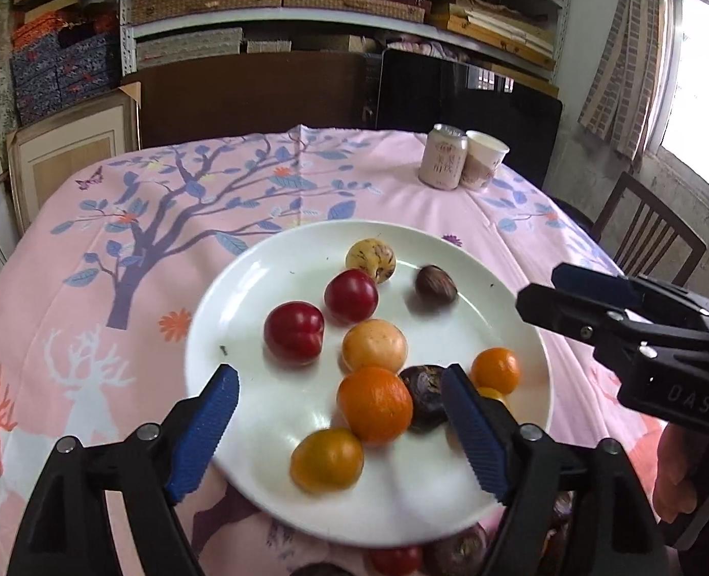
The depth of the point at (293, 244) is 26.2 cm.
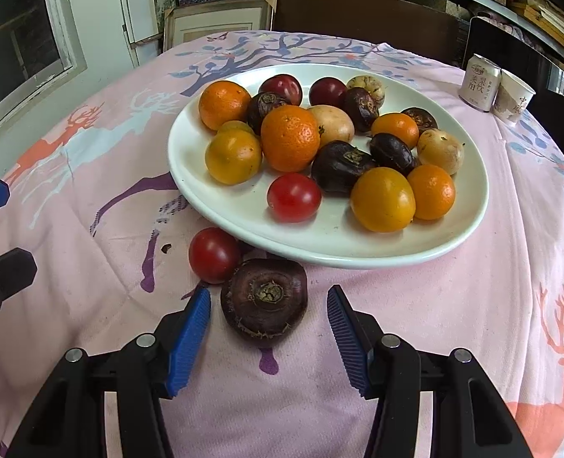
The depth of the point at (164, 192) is 18.5 cm.
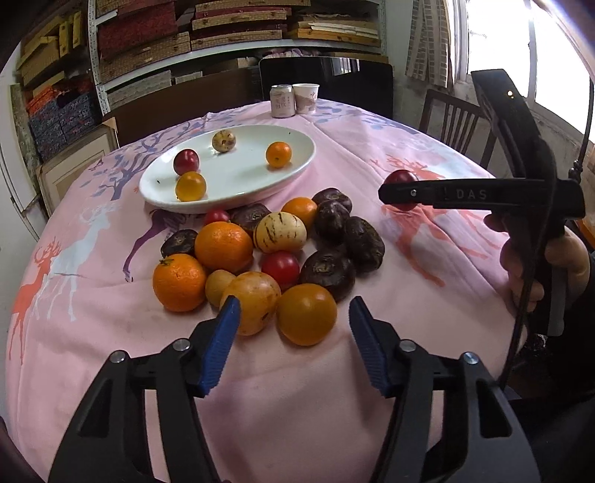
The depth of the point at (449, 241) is 19.3 cm.
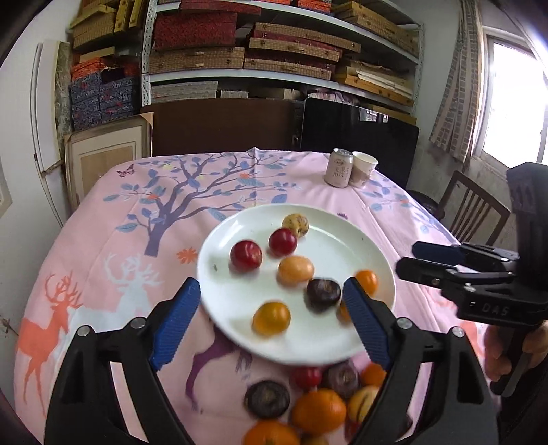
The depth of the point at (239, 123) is 109.0 cm.
